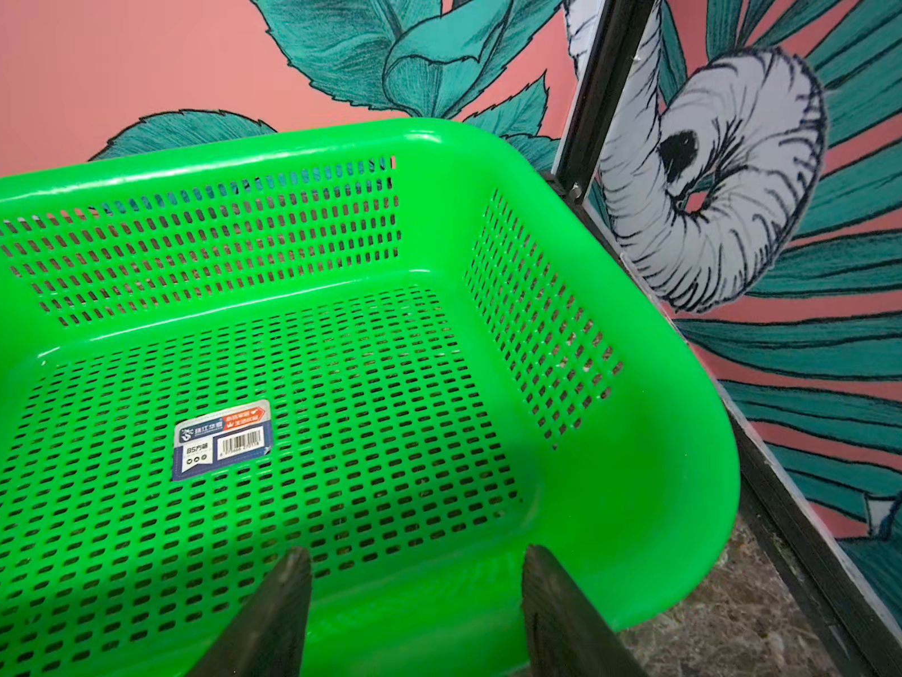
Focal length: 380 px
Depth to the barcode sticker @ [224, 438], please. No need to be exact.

Roughly 21 cm.

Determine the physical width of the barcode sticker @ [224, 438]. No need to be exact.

3 cm or so.

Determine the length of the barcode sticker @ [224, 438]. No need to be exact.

Estimated 5 cm.

